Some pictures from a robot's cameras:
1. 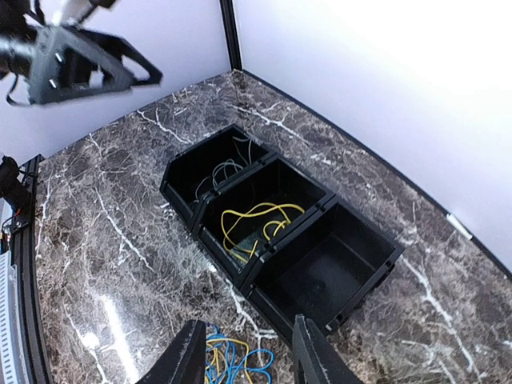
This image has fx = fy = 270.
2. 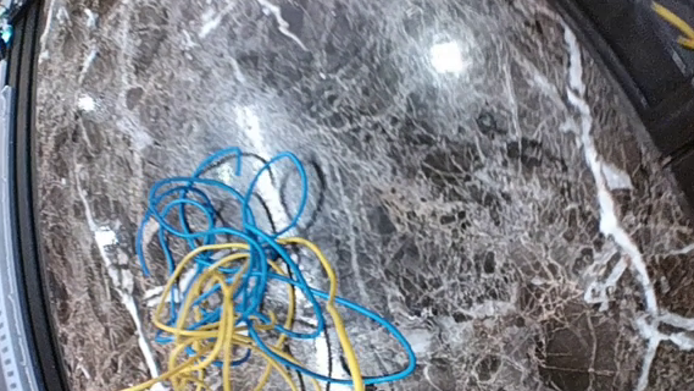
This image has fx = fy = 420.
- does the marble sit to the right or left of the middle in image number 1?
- left
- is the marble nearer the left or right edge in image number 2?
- right
